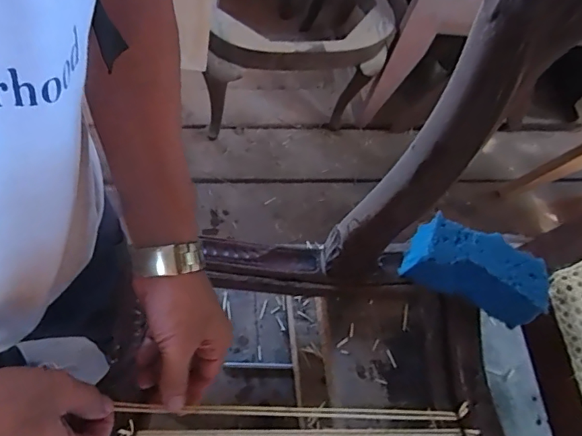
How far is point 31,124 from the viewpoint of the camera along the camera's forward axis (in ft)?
0.707

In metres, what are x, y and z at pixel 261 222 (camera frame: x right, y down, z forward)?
(-0.097, 0.019, 1.505)

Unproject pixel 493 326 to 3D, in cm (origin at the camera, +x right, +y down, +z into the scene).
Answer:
(26.4, 14.7, 66.3)

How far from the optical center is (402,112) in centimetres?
169.3

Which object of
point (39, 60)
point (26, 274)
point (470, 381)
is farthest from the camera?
point (470, 381)

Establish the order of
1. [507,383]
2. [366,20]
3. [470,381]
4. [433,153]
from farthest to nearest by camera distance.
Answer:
[366,20], [507,383], [470,381], [433,153]

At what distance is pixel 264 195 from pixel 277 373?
1.027m

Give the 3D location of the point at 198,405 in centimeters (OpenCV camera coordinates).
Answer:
(-8.3, 16.8, 40.5)

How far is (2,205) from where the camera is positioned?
24.3 cm

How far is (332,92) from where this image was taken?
1.837 m

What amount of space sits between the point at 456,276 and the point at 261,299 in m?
0.235

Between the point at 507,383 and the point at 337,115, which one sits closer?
the point at 507,383

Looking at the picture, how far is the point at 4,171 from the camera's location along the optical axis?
229 millimetres

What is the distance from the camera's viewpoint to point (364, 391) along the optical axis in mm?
510

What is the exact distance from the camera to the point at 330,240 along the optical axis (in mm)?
507

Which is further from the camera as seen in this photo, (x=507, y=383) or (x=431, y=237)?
(x=507, y=383)

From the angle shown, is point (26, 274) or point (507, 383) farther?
point (507, 383)

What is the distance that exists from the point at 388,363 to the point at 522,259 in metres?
0.180

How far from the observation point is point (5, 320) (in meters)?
0.343

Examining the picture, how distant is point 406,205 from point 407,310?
190 millimetres

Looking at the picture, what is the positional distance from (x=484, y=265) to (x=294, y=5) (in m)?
1.574

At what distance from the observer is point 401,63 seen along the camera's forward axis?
1.437 m

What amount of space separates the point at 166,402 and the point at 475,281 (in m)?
0.345
